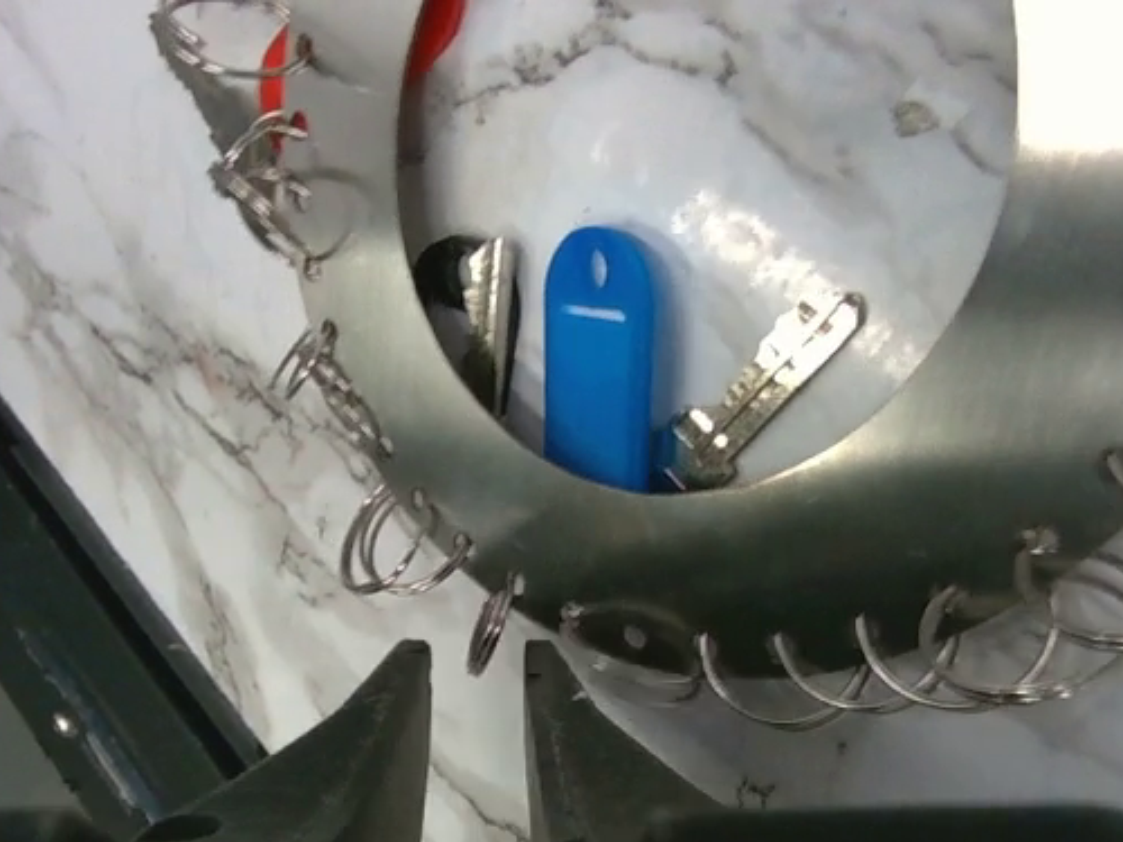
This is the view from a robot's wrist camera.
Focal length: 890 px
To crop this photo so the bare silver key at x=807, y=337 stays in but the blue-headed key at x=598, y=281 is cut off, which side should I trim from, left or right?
Left.
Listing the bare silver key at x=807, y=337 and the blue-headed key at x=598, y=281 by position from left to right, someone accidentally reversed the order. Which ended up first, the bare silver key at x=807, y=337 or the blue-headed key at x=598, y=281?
The bare silver key.
